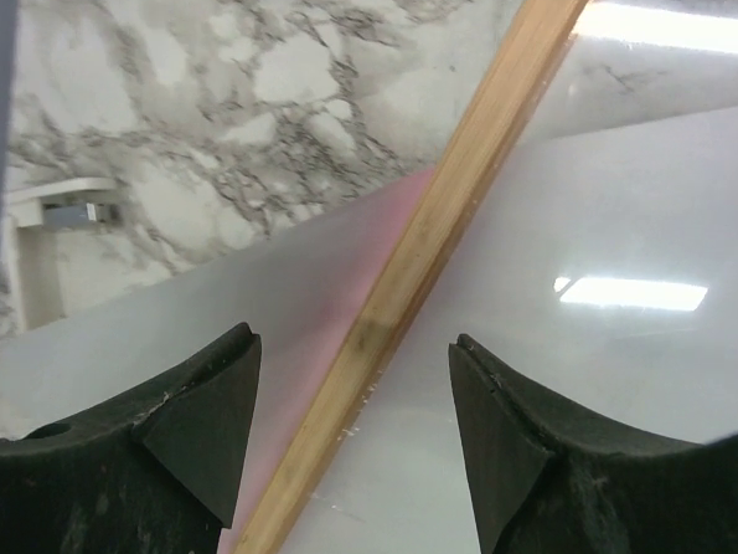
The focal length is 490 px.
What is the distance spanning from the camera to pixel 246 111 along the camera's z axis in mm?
303

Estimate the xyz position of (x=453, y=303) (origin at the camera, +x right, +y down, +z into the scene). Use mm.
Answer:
(45, 14, 260)

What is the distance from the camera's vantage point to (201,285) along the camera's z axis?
13.16 inches

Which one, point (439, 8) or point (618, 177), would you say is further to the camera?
point (439, 8)

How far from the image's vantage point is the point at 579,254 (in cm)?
23.2

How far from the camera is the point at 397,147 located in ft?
0.867

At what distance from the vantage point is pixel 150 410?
0.087 meters

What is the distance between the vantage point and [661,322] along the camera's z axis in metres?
0.220

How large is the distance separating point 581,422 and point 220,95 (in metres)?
0.298

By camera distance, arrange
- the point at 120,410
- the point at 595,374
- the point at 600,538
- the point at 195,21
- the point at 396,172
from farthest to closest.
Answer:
the point at 195,21 → the point at 396,172 → the point at 595,374 → the point at 120,410 → the point at 600,538

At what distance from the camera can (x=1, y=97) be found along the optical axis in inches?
16.49

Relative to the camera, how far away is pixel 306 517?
315 mm

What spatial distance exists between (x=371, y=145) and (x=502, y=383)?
195mm

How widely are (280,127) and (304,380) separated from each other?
0.512 feet

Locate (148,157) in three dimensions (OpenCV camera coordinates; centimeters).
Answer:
(-15.5, -8.4, 34.1)

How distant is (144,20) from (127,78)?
0.134ft

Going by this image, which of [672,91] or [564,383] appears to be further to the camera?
[564,383]

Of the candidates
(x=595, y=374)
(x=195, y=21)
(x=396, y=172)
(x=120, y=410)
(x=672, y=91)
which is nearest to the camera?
(x=120, y=410)

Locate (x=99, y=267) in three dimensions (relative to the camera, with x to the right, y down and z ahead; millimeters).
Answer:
(-209, -7, 376)

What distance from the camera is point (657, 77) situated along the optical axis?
0.692 feet

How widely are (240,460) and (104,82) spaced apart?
0.324 metres

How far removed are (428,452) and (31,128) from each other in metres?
0.396

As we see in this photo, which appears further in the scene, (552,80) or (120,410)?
(552,80)
